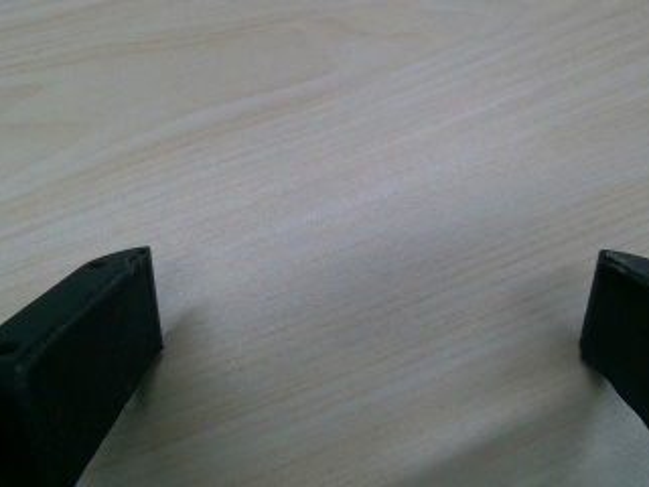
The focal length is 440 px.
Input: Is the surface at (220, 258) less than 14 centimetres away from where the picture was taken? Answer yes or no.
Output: Yes
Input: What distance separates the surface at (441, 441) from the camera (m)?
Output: 0.090 metres
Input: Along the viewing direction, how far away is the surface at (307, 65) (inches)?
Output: 5.4 inches
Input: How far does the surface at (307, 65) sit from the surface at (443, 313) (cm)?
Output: 8.6 centimetres
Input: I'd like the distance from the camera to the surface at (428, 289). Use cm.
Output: 10.4 centimetres
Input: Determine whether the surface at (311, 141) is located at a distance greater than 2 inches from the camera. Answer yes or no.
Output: Yes
